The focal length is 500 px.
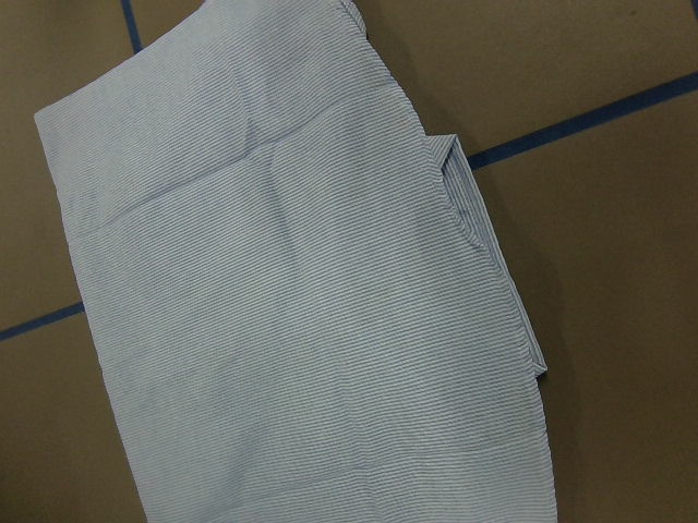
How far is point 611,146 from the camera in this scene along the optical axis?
308 mm

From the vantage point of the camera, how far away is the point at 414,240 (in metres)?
0.35

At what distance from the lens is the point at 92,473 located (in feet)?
1.60

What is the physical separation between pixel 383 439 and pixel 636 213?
22.6 centimetres

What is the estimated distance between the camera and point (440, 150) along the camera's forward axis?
340mm

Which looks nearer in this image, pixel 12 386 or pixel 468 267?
pixel 468 267

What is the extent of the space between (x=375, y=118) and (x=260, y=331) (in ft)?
0.62

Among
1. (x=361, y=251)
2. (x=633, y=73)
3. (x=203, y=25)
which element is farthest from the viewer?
(x=203, y=25)

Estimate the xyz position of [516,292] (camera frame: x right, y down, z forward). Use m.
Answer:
(0.108, 0.021, 0.328)

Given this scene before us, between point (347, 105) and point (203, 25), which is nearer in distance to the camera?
point (347, 105)

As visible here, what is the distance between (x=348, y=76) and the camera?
1.206 feet

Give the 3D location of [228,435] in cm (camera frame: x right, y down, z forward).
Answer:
(-10.1, 14.6, 41.9)

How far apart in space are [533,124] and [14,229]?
1.667 feet

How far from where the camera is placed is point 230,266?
1.362ft

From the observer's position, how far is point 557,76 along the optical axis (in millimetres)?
319

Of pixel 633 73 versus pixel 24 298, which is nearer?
pixel 633 73

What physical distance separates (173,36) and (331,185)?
0.20 m

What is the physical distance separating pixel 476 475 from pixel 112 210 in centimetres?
37.8

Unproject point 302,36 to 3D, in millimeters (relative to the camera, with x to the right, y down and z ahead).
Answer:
(-36, -170, 383)

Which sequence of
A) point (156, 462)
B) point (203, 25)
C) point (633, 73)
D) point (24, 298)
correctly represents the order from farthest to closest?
point (24, 298)
point (156, 462)
point (203, 25)
point (633, 73)

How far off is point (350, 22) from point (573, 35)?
152 millimetres

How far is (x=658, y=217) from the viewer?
0.30 meters

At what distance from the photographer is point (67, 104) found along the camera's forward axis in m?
0.48
